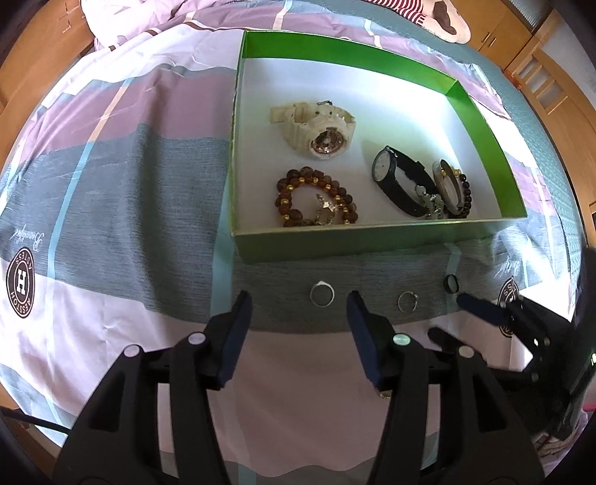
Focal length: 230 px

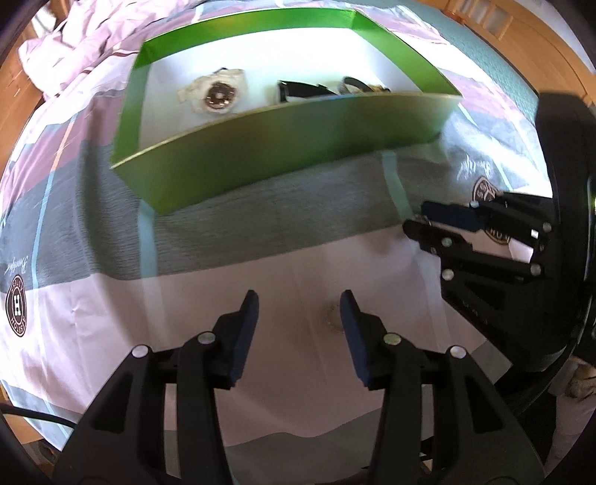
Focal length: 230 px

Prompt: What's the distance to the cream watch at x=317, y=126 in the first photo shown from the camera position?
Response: around 16.5 centimetres

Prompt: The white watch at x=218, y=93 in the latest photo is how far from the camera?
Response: around 17.1 centimetres

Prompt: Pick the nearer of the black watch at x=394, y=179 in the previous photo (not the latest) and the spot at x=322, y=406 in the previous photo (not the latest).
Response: the spot at x=322, y=406 in the previous photo (not the latest)

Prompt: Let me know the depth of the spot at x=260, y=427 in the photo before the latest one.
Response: around 12.8 centimetres

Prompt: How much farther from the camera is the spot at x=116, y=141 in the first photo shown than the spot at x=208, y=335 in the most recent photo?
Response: 9.1 centimetres

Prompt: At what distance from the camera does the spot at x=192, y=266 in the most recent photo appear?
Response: around 15.0 centimetres

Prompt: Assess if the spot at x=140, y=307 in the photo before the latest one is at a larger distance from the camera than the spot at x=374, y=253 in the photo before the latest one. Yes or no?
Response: no

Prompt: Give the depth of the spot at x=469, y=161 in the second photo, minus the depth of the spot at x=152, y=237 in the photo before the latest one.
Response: 4.7 centimetres

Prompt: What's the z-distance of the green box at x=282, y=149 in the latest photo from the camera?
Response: around 14.5 centimetres

